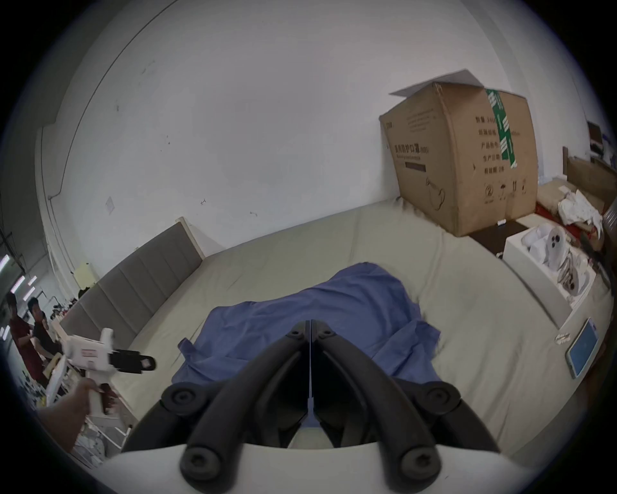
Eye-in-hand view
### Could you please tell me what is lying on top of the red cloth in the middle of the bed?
The cloth in the middle of the bed is actually blue, and nothing appears to be lying on it.

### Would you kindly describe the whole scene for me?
A black gripper points towards a bed-like surface with a pale cover, where a crumpled blue cloth is spread out. A large cardboard box stands at the back right, near a white box holding some items, with a plain white wall behind. On the left there is a grey padded headboard, a hand holding a white and black device, and people in the background.

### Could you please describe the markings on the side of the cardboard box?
The box has dark printed text and small handling symbols, along with a strip of green and white tape.

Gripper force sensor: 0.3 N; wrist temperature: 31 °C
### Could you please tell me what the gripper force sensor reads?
0.3 N

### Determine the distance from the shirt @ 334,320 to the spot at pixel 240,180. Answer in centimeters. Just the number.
100.8

